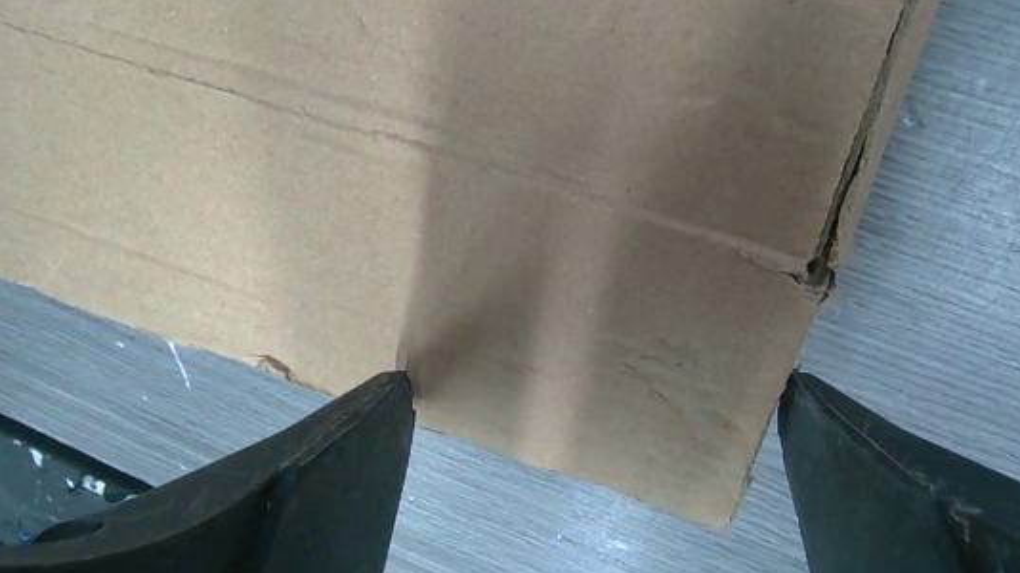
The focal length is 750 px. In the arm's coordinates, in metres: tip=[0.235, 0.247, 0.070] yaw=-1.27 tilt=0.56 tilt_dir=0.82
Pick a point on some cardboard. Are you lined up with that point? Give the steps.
Cardboard: pixel (514, 113)
Spot straight below the gripper: (588, 383)
Gap right in the picture ≈ -0.011 m
Gap up in the picture ≈ 0.054 m
Picture right, in the arm's axes = (cos(yaw), sin(yaw)) = (cos(-1.27), sin(-1.27)) = (0.296, -0.955)
Picture up, in the arm's axes = (-sin(yaw), cos(yaw)) = (0.955, 0.296)
Move = gap right × picture right + gap up × picture up = -0.011 × (0.296, -0.955) + 0.054 × (0.955, 0.296) = (0.048, 0.026) m
Goal = tip + move = (0.235, 0.247) + (0.048, 0.026) = (0.283, 0.273) m
Distance to move = √(0.048² + 0.026²) = 0.055 m
Lined up (within 0.02 m)? 0.055 ≥ 0.02, so no
